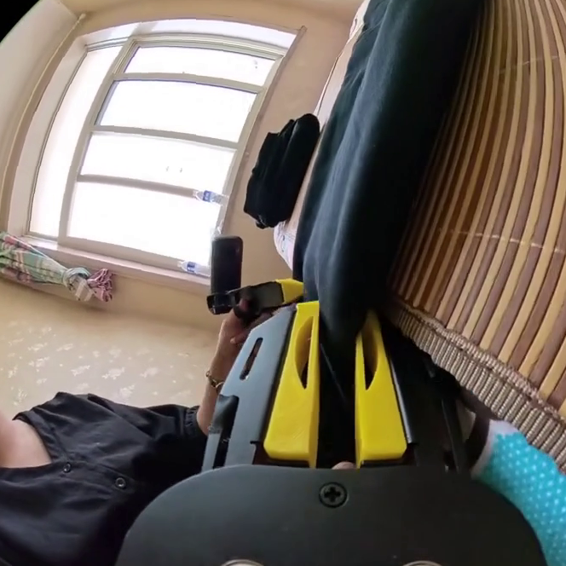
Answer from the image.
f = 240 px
How far apart are the point at x=171, y=170 and the point at x=193, y=198 in real space, point to point? I need it in feet. A rough figure will do.
Answer:
1 ft
Need depth of the point at x=193, y=198 from the camera. I need it in feet. A rough figure will do.
Answer:
5 ft
So how far is the point at x=177, y=131 from the point at x=312, y=149? I need it in feet. A rough figure will do.
Answer:
4 ft
In three-dimensional space, how far apart are the point at x=254, y=245 and the point at x=194, y=183? I need it in feet. A rough figure will do.
Answer:
2 ft
What distance separates the point at x=177, y=131 from the camera? I need it in feet. A rough figure will do.
Answer:
5 ft
How far back from the point at x=312, y=149 is the point at x=171, y=170 along the optical axis? I need it in feet. A rough figure will do.
Answer:
3 ft
Determine whether the point at x=276, y=212 is located at a distance greater than 6 ft from the camera. True or false?
Answer:
false
